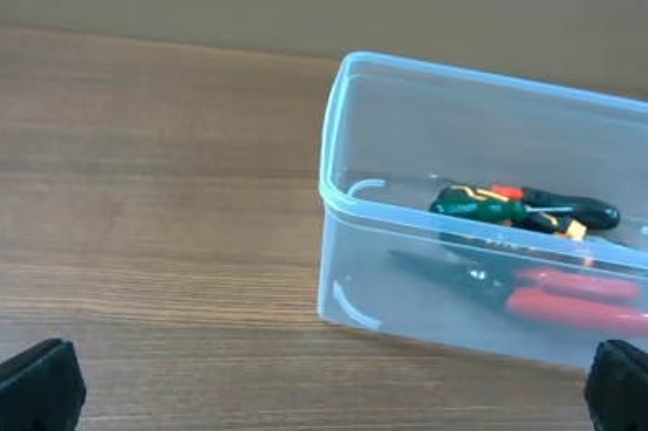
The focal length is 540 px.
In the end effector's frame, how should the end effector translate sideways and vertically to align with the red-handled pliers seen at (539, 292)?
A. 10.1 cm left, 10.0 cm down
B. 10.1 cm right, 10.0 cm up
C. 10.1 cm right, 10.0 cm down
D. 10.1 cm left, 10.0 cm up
C
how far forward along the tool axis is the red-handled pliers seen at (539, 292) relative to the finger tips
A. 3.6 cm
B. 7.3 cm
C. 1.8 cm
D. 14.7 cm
D
